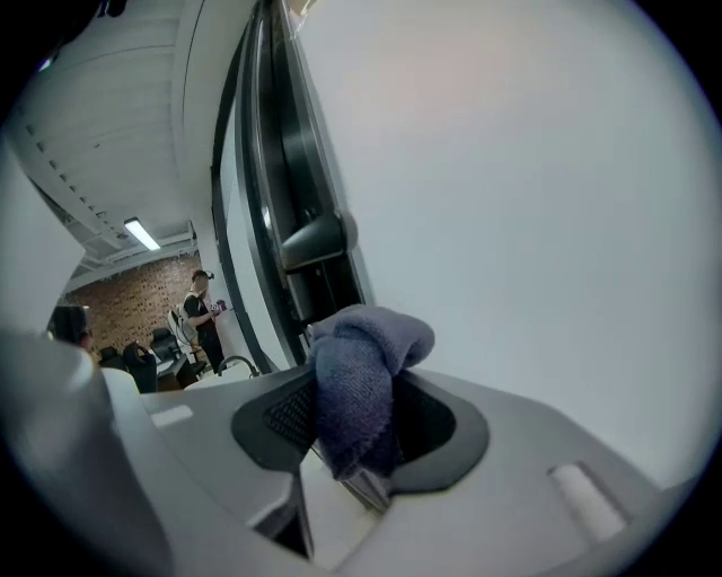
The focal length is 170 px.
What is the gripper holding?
A bluish-purple cloth
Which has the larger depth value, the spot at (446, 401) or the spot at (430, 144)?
spot at (430, 144)
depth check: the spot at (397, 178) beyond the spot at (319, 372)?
Yes.
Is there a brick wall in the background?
Yes, there is a brick wall in the background.
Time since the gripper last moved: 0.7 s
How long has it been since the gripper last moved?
It has been 0.7 s since the gripper last moved.
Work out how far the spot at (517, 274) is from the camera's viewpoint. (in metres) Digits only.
0.083
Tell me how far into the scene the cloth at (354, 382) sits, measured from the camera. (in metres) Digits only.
0.080
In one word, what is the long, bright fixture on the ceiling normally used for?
Lighting
